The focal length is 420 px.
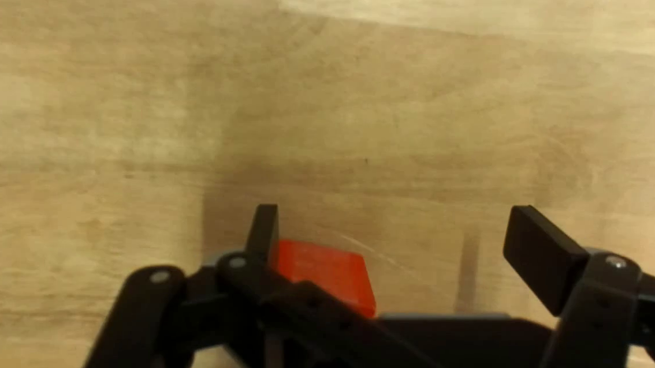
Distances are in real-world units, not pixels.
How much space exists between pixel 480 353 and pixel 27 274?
18.2cm

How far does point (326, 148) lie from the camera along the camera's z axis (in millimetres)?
189

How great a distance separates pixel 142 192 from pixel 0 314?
78mm

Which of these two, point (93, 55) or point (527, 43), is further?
point (527, 43)

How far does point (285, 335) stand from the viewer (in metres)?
0.09

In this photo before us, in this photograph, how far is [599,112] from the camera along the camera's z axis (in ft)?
0.67

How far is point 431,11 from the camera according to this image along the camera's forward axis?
19.3 centimetres

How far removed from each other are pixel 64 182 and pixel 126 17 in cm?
7.4

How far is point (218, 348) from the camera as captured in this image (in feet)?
0.61

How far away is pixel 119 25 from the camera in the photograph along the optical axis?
0.18 meters

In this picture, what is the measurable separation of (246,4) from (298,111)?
51 millimetres

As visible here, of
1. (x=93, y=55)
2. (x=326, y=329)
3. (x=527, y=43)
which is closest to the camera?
(x=326, y=329)

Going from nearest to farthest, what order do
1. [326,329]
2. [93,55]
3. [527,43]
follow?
1. [326,329]
2. [93,55]
3. [527,43]

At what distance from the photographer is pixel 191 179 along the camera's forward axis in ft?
0.60

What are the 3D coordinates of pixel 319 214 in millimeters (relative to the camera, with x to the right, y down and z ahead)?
(-4, 14, 189)

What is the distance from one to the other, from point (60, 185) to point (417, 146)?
15.5 cm

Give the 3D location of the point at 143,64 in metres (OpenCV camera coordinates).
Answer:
(-0.078, -0.051, 0.179)

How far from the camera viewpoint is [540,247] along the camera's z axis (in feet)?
0.46

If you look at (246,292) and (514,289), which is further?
(514,289)

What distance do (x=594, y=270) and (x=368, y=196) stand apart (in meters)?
0.10

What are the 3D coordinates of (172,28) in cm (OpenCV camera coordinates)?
(-6.6, -6.6, 18.0)

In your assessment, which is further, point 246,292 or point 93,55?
point 93,55

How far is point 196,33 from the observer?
181mm
